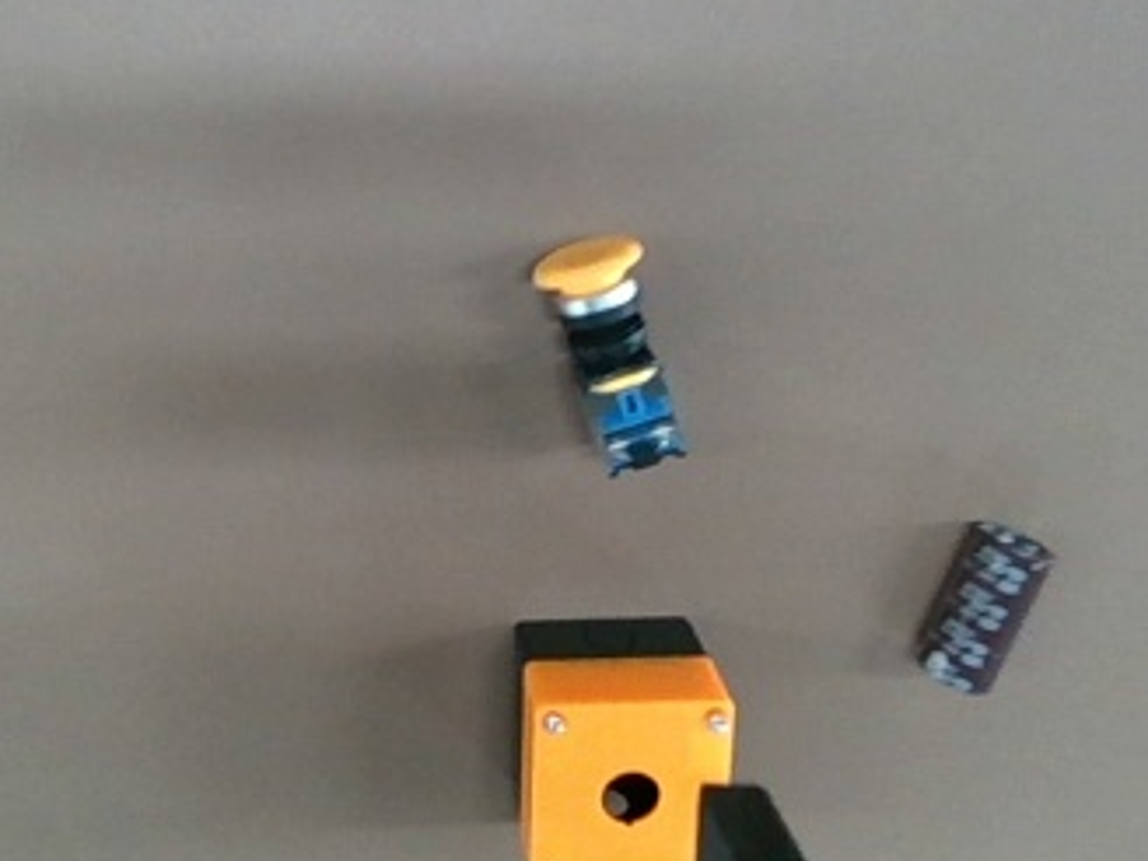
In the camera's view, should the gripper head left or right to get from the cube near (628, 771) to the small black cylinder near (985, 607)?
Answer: Right
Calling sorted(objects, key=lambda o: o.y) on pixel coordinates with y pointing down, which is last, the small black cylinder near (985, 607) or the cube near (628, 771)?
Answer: The cube
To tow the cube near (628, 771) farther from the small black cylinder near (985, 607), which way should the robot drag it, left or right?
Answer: Left
